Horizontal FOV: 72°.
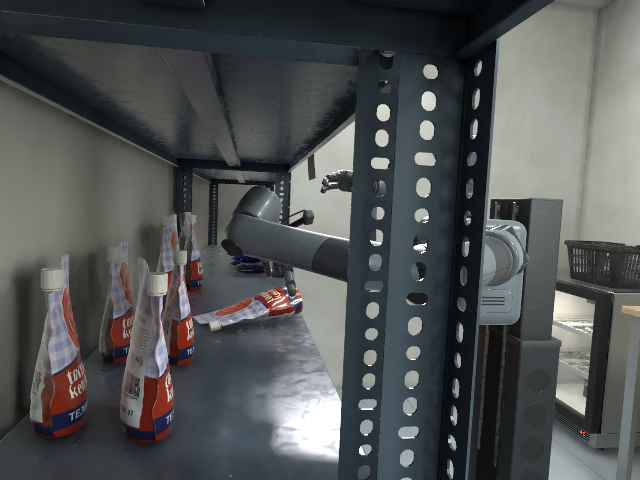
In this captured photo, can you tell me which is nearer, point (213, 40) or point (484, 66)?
point (484, 66)

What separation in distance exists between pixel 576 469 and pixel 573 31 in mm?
2835

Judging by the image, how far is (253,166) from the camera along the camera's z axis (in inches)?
60.35

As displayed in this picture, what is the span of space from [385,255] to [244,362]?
442mm

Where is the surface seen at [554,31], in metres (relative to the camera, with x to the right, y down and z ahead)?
(1.654, -1.471, 3.093)

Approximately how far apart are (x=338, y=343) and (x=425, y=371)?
277.8 cm

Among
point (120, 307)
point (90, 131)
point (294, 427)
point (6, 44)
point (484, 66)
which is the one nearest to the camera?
point (484, 66)

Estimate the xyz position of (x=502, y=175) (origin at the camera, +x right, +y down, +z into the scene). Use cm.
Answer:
(130.0, -45.9, 312.2)

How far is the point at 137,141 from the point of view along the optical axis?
0.979 metres

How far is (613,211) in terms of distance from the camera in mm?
2947

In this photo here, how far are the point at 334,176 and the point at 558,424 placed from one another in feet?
7.901

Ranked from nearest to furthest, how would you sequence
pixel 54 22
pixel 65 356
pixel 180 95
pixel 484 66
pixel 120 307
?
pixel 484 66
pixel 54 22
pixel 65 356
pixel 180 95
pixel 120 307

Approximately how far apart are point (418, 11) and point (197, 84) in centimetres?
26.7

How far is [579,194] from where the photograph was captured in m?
3.228

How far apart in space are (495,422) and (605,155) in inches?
103.58

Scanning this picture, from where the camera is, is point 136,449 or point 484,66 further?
point 136,449

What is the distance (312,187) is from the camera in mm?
2921

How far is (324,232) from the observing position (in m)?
2.958

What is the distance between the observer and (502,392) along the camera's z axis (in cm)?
112.7

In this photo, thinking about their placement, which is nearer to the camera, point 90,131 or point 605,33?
point 90,131

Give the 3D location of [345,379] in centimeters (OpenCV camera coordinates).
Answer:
(2.2, 11.8, 37.1)

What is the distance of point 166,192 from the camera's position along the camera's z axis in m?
1.400

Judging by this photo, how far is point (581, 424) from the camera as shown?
94.92 inches
